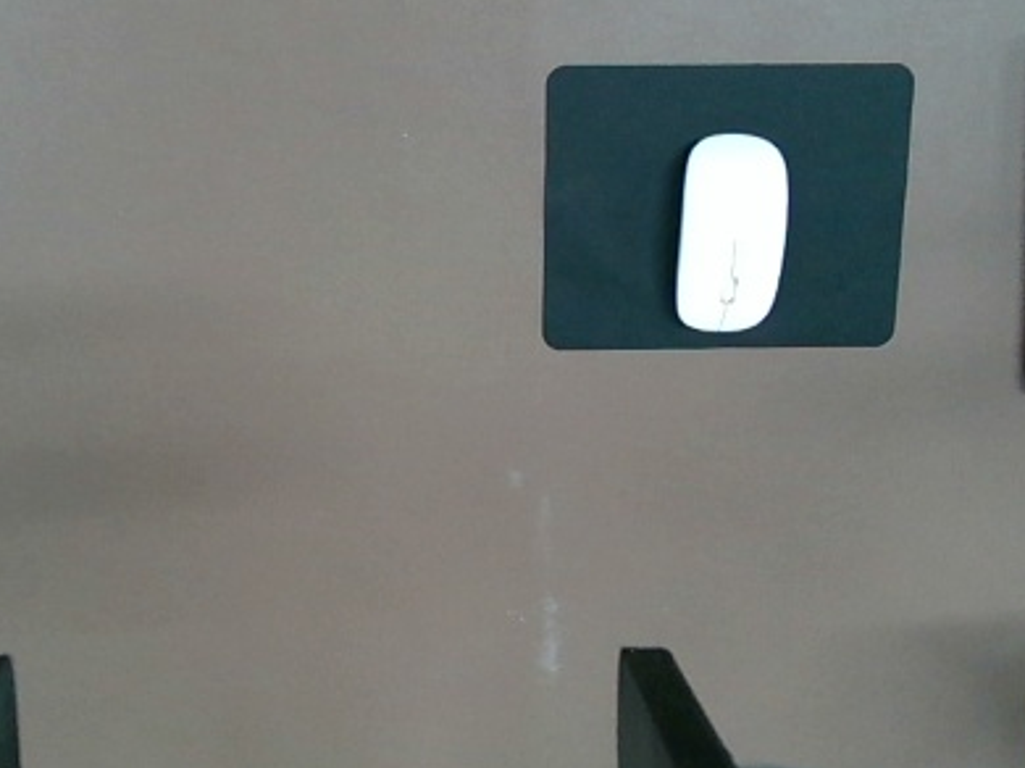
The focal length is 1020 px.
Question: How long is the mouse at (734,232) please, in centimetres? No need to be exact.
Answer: around 11 centimetres

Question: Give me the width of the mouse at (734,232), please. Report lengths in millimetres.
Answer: around 60 millimetres

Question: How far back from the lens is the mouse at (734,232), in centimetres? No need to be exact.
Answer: around 58 centimetres

